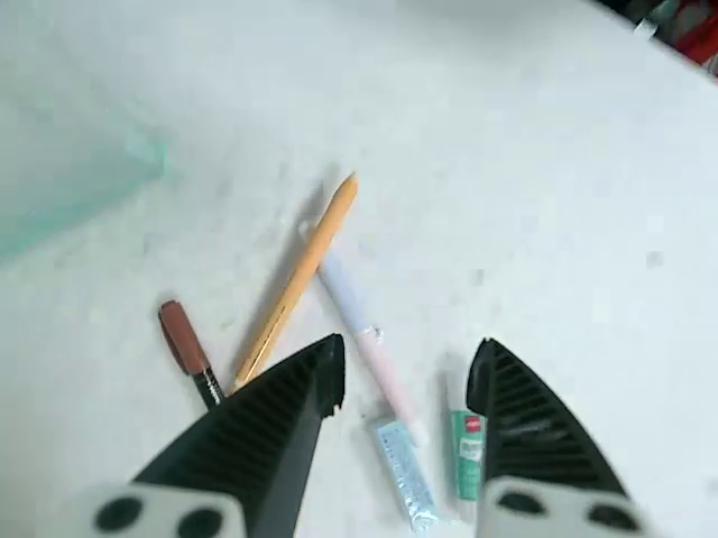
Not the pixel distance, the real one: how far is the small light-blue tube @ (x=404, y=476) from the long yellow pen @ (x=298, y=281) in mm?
119
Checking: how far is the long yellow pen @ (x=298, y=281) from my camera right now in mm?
274
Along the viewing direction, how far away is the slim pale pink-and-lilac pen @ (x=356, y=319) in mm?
284
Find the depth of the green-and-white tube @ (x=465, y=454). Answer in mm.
280
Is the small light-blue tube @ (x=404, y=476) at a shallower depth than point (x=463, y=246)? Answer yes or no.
Yes.
